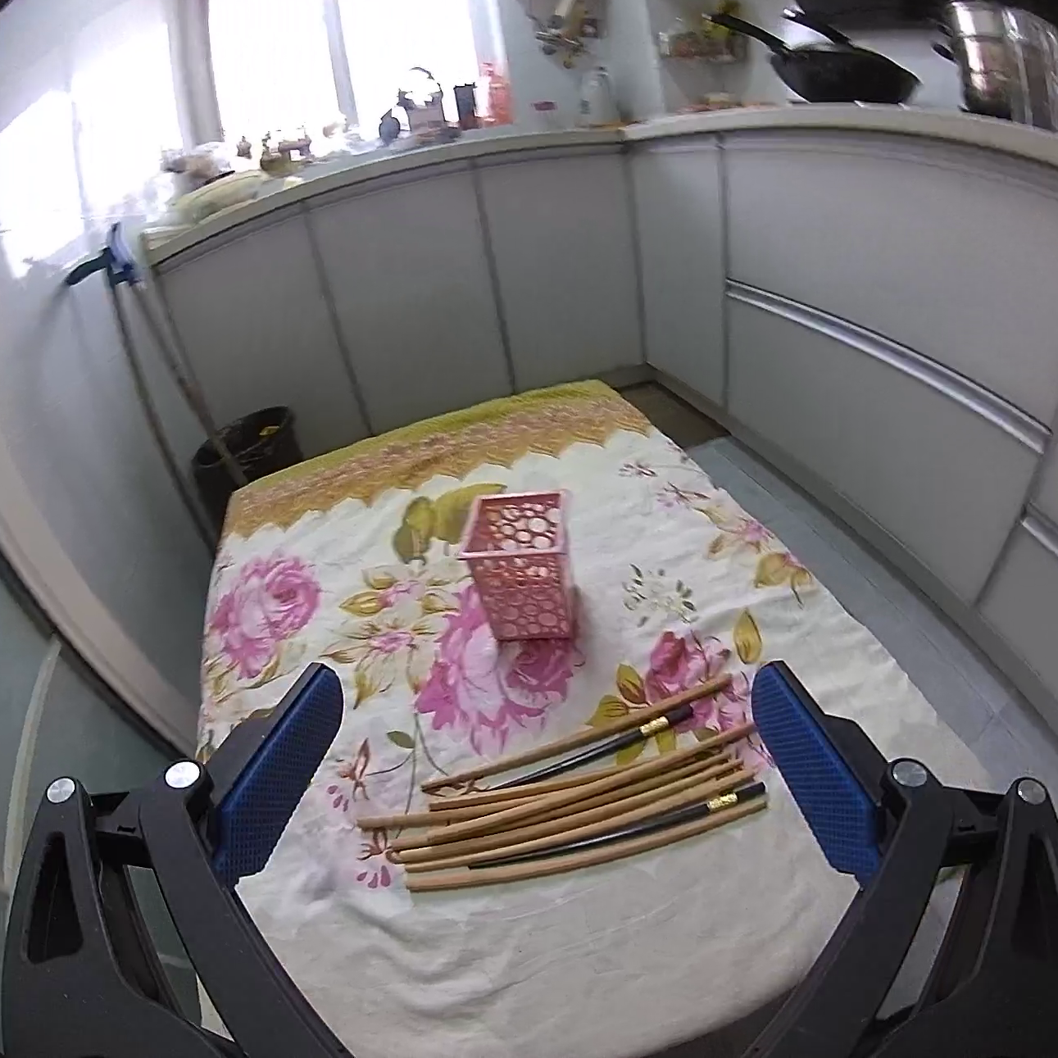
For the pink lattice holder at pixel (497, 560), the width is 2.8 in.
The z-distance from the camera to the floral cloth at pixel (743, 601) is 16.0 in.
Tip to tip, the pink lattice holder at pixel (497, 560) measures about 4.7 in.
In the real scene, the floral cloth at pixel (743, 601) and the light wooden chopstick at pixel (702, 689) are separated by 3.9 in, point to point.
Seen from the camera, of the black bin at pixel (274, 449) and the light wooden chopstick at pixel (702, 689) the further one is the black bin.
